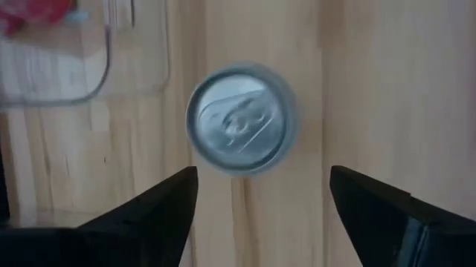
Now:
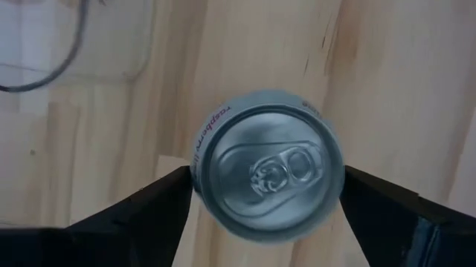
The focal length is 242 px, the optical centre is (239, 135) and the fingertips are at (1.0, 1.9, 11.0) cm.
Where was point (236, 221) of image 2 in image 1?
[220, 161]
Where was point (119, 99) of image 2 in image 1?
[155, 106]
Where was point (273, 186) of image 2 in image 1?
[239, 129]
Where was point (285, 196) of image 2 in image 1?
[249, 137]
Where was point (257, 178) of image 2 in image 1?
[227, 125]
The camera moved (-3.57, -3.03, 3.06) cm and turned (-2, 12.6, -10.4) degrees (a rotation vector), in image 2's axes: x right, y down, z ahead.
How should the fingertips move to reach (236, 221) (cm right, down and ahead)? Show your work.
Match in image 1: (220, 161)
Lens distortion: small
Without the rotation = (220, 161) rotated by (2, -12.6, 10.4) degrees = (161, 144)
Disparity in y = 144 - 221 = -77 px
Pixels from centre = 144 - 135 = 9 px
Depth = (focal length * move down - pixels from centre * move ahead) / disparity = (242 * (-3.03) - 9 * 3.06) / (-77) = (-733.26 - 27.54) / (-77) = -760.8 / (-77) = 9.9 cm
Right of the camera = (x - centre x) * depth / focal length = (236 - 239) * 9.9 / 242 = -0.1 cm
Down from the camera = (y - centre y) * depth / focal length = (221 - 135) * 9.9 / 242 = 3.5 cm
Offset = (right, down, depth) - fingertips = (-0.1, 3.5, 9.9) - (1.0, 1.9, 11.0) = (-1.1, 1.6, -1.1) cm
Would the fingertips close on that exact spot? maybe
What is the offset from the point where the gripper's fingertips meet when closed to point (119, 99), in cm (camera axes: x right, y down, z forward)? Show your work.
Match in image 1: (155, 106)
Lens distortion: small
Without the rotation = (155, 106) rotated by (2, -12.6, 10.4) degrees = (97, 72)
Disparity in y = 72 - 99 = -27 px
Pixels from centre = 72 - 135 = -63 px
Depth = (focal length * move down - pixels from centre * move ahead) / disparity = (242 * (-3.03) - (-63) * 3.06) / (-27) = (-733.26 - (-192.78)) / (-27) = -540.48 / (-27) = 20.0 cm
Right of the camera = (x - centre x) * depth / focal length = (119 - 239) * 20.0 / 242 = -9.9 cm
Down from the camera = (y - centre y) * depth / focal length = (99 - 135) * 20.0 / 242 = -3.0 cm
Offset = (right, down, depth) - fingertips = (-9.9, -3.0, 20.0) - (1.0, 1.9, 11.0) = (-10.9, -4.9, 9.0) cm
Would the fingertips close on that exact spot? no
